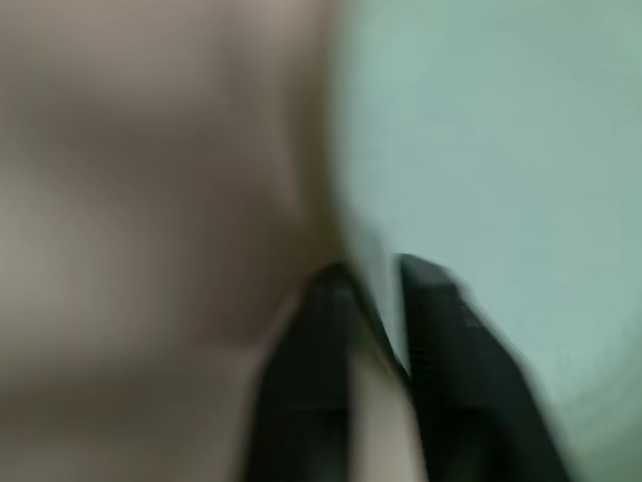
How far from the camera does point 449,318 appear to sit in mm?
73

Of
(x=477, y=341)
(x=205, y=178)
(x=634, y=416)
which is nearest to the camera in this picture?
(x=477, y=341)

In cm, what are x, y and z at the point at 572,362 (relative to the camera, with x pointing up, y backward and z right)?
(-4.2, -14.9, 8.7)

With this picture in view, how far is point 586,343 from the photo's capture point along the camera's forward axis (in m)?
0.15

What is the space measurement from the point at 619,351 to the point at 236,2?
16.9 cm

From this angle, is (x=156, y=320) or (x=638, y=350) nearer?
(x=156, y=320)

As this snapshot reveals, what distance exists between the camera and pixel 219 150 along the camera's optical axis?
9.9cm

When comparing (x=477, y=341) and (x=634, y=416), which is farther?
(x=634, y=416)

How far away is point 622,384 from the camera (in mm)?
154

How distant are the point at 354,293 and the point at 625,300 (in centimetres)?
13.1

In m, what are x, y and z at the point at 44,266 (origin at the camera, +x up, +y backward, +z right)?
(-0.005, -0.079, -0.050)

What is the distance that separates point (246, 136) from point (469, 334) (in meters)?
0.07

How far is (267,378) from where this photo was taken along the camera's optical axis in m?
0.07

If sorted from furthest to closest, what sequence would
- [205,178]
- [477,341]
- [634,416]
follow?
[634,416], [205,178], [477,341]

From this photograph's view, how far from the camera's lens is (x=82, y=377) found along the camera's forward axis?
0.08 m

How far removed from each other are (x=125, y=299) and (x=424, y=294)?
0.183 ft

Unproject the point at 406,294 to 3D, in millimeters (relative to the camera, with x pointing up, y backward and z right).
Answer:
(-10, -82, 16)

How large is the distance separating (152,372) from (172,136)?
1.93 inches

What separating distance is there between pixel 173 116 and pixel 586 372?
0.15 m

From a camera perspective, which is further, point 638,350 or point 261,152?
point 638,350

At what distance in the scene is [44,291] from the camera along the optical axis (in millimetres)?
78

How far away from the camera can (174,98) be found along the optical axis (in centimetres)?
9.7

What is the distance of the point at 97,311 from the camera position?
8.1 centimetres
